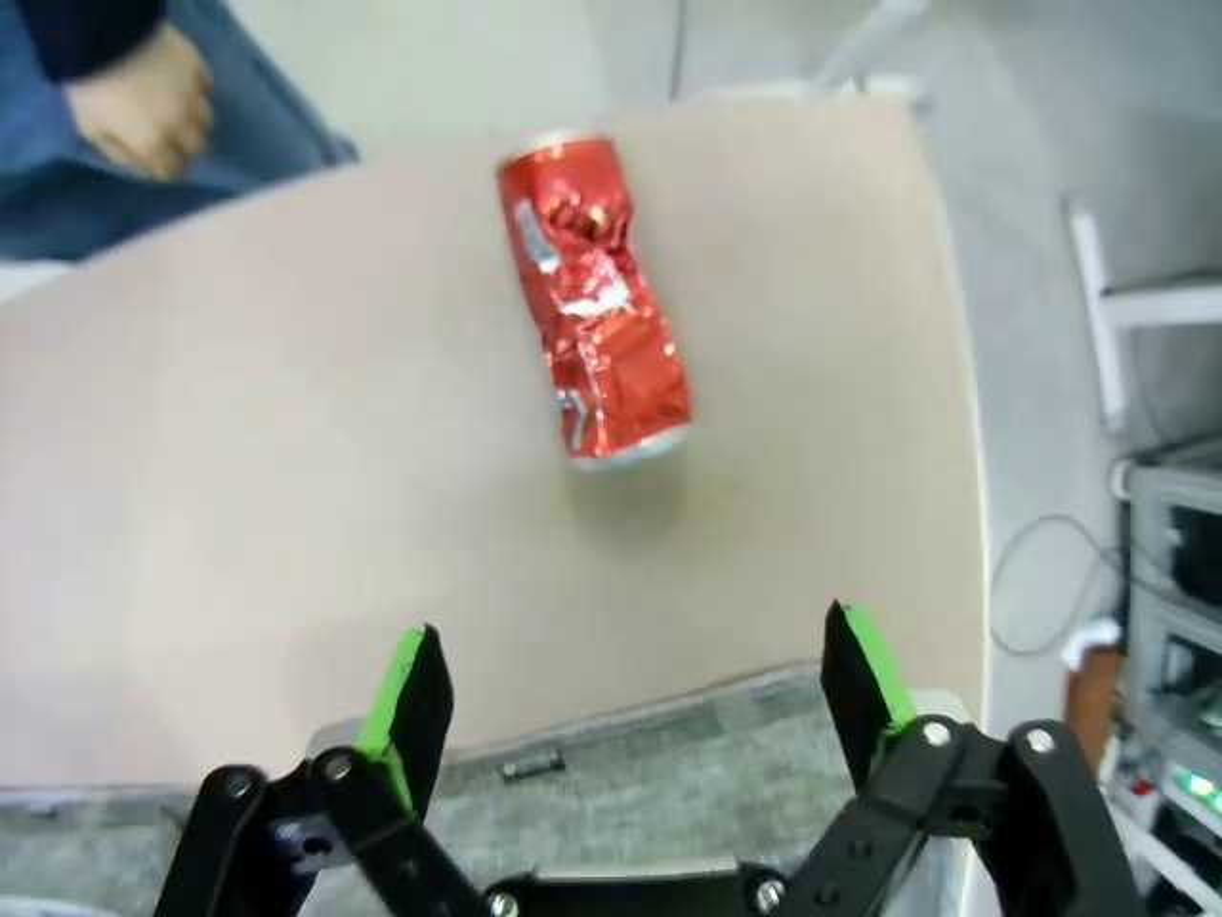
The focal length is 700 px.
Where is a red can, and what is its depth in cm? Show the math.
Location: (590, 325)
Edge pixels: (551, 141), (637, 455)
Apparent size = sqrt((637 - 551)**2 + (455 - 141)**2) = 326 px
True size ~ 12.4 cm
Distance from the camera = focal length * true size / apparent size = 700 * 12.4 / 326 = 26.6 cm
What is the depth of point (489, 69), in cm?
107.0
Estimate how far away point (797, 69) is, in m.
1.097
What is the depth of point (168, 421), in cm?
29.4
